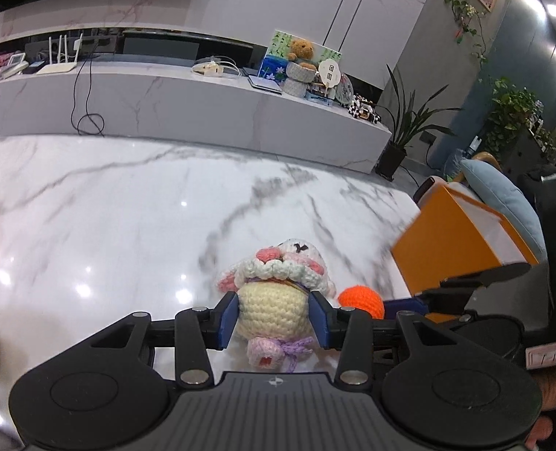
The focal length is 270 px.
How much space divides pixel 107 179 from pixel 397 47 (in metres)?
1.667

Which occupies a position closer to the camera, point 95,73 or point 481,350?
point 481,350

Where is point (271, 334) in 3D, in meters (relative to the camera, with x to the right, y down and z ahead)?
(-0.003, 0.053, 0.126)

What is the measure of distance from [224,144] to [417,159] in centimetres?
153.9

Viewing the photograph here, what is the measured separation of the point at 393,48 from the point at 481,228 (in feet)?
4.656

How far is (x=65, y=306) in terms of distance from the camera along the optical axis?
0.157 m

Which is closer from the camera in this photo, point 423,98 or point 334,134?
point 334,134

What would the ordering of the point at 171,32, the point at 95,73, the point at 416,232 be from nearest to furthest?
the point at 416,232 → the point at 95,73 → the point at 171,32

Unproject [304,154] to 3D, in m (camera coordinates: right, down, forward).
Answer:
(0.136, -0.368, 1.381)

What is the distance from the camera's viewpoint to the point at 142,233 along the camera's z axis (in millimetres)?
237

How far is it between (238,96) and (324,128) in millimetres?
460

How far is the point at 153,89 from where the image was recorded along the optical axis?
3.135 ft

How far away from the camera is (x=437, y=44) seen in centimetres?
123.6

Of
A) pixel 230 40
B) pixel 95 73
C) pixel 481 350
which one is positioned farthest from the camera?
pixel 230 40

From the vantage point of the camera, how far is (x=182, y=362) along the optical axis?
65 millimetres

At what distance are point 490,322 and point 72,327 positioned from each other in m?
0.264

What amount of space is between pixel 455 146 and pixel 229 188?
7.252ft

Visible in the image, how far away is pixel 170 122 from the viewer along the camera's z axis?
1.081 m

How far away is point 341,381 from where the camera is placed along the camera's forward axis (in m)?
0.059

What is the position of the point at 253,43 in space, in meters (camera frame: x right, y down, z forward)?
(-0.119, -0.912, 1.140)

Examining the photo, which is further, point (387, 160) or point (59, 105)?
point (387, 160)

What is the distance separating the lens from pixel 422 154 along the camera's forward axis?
74.98 inches

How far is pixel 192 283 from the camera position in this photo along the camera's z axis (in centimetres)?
21.9
